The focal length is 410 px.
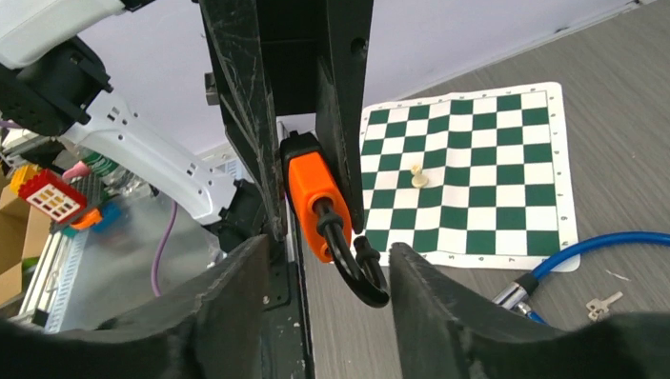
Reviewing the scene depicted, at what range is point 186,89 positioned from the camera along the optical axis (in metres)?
0.78

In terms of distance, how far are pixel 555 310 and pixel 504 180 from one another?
0.20m

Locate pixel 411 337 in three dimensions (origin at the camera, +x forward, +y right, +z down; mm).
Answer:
(100, 19, 36)

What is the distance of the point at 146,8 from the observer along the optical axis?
2.152 feet

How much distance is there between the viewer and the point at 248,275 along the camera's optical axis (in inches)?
4.41

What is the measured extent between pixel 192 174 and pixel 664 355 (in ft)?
1.71

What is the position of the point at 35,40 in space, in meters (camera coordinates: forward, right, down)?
(0.347, -0.254, -0.126)

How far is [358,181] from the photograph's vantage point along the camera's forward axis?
0.18 metres

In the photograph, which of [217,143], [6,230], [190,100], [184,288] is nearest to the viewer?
[184,288]

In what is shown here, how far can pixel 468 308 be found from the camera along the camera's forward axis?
8.2 centimetres

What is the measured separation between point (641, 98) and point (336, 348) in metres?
0.56

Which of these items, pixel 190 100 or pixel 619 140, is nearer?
pixel 619 140

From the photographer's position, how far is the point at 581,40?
70.1 centimetres

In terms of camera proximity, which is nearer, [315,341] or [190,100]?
[315,341]

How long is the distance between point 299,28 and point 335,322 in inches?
17.44

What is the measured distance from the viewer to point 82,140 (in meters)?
0.44

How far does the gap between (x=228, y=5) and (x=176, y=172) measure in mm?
375

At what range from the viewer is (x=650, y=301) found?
0.43 m

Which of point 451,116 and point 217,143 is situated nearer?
point 451,116

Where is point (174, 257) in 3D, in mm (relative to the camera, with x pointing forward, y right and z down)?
(737, -289, 123)

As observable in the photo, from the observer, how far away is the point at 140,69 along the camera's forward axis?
2.394ft

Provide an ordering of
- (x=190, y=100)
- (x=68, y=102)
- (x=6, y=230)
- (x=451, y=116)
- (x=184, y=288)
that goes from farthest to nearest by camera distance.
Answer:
(x=6, y=230) → (x=190, y=100) → (x=451, y=116) → (x=68, y=102) → (x=184, y=288)

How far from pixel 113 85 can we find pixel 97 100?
347 millimetres
